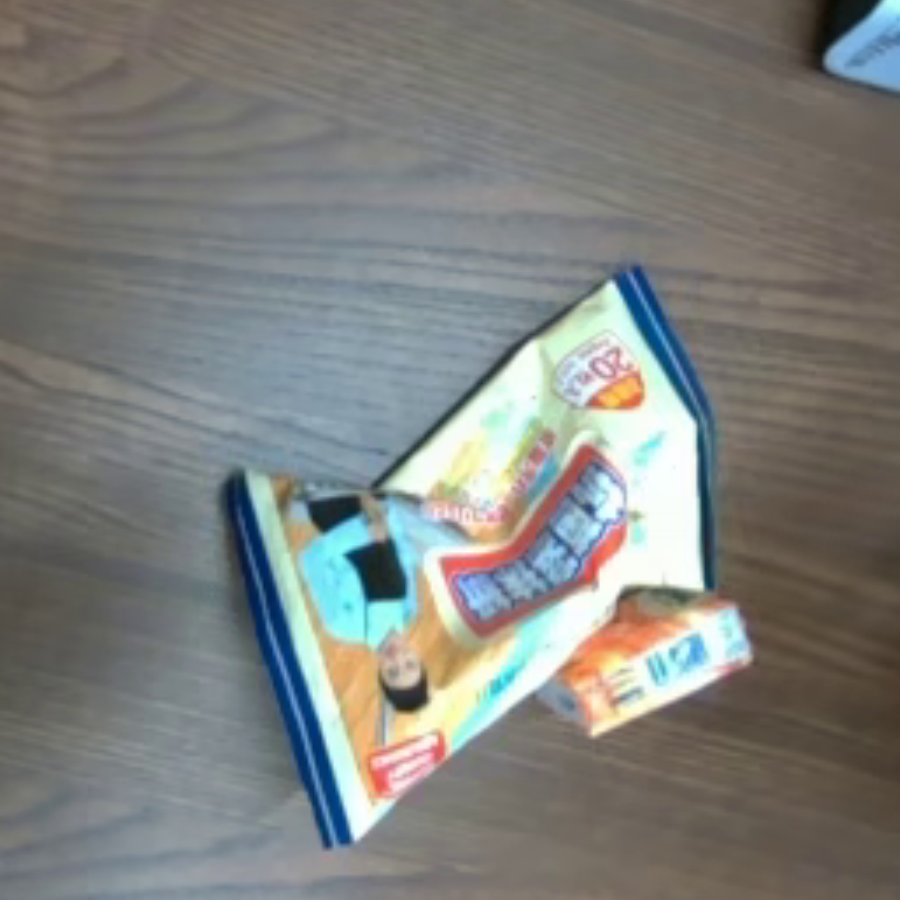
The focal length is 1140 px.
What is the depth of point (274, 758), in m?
0.45
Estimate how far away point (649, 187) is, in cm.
49.0
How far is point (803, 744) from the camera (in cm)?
49.2
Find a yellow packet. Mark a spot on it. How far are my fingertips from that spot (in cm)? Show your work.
Where the fingertips would meet: at (306, 804), depth ≈ 9.5 cm
Yellow packet: at (439, 579), depth ≈ 42.0 cm
Forward = object depth - fingertip depth = 42.0 - 9.5 = 32.5 cm
Right of the fingertips ≈ 4.6 cm
Down from the fingertips ≈ 3.2 cm
Straight-line distance = sqrt(forward^2 + right^2 + down^2) = sqrt(32.5^2 + 4.6^2 + 3.2^2) = 33.0 cm
